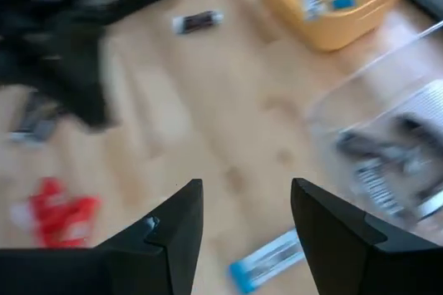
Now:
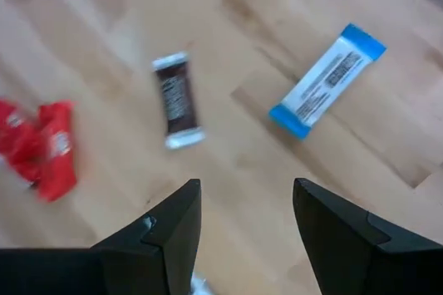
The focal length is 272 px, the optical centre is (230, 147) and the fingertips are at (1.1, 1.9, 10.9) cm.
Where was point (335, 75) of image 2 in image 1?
[283, 255]
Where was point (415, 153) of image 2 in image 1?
out of view
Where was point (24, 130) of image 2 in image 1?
[56, 211]
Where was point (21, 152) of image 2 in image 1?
[48, 226]
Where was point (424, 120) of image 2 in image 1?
out of view
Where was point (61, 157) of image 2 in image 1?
[73, 240]
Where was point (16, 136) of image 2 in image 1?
[50, 213]
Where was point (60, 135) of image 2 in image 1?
[78, 225]
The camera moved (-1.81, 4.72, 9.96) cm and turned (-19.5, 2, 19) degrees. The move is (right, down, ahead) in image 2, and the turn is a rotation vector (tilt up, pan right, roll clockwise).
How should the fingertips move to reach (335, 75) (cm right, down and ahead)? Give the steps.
Same point in image 1: (283, 255)
Lens distortion: small
With the camera's turn undone = (283, 255) rotated by (19.5, -2, -19) degrees = (286, 139)
Disparity in y = 139 − 75 = 64 px
Pixels from centre = 139 − 147 = -8 px
Depth = (focal length × move down − pixels from centre × move ahead) ÷ disparity = (272 × 4.72 − (-8) × 9.96) ÷ 64 = (1283.84 − (-79.68)) ÷ 64 = 1363.52 ÷ 64 = 21.3 cm
Right of the camera = (x − centre x) × depth ÷ focal length = (335 − 230) × 21.3 ÷ 272 = 8.2 cm
Down from the camera = (y − centre y) × depth ÷ focal length = (75 − 147) × 21.3 ÷ 272 = -5.6 cm
From the fingertips = (right, down, depth) − fingertips = (8.2, -5.6, 21.3) − (1.1, 1.9, 10.9) = (7.1, -7.5, 10.4) cm
Is that point where the fingertips would close? no
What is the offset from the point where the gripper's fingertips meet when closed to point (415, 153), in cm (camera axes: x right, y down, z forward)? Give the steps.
Same point in image 1: out of view, so can't triangulate
Depth ≈ 20.1 cm
Right of the camera = (x − centre x) × depth ÷ focal length = (415 − 230) × 20.1 ÷ 272 = 13.7 cm
Down from the camera = (y − centre y) × depth ÷ focal length = (153 − 147) × 20.1 ÷ 272 = 0.4 cm
From the fingertips = (right, down, depth) − fingertips = (13.7, 0.4, 20.1) − (1.1, 1.9, 10.9) = (12.6, -1.5, 9.2) cm
Is that point where the fingertips would close? no
